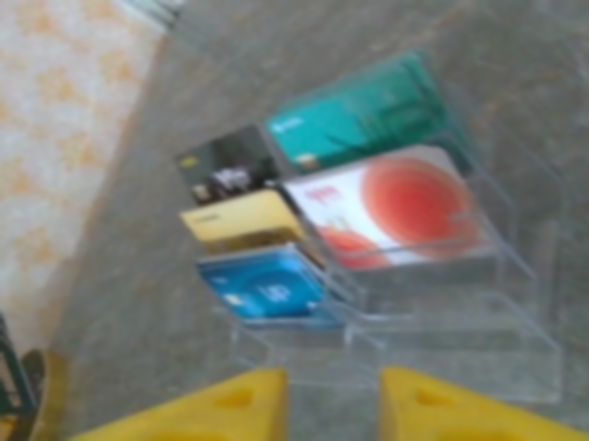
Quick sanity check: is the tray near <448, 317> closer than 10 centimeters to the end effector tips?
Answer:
No.
